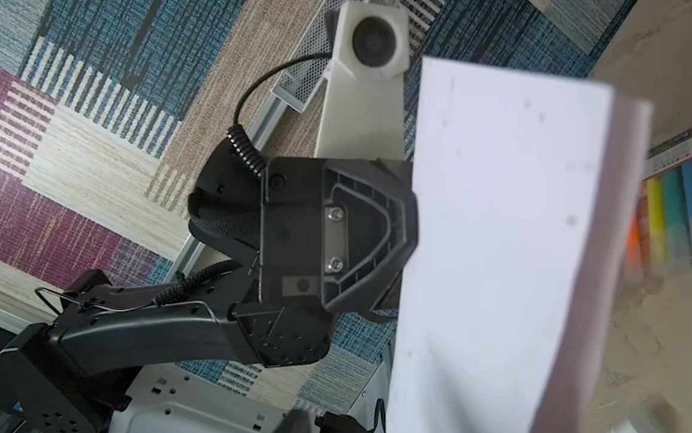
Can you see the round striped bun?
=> Nope
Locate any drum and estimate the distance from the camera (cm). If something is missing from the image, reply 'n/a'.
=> n/a
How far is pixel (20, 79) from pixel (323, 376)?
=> Around 66.5 centimetres
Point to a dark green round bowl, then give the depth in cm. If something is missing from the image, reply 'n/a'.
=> n/a
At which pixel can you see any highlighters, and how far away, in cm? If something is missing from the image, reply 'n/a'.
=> (674, 214), 31.2 centimetres
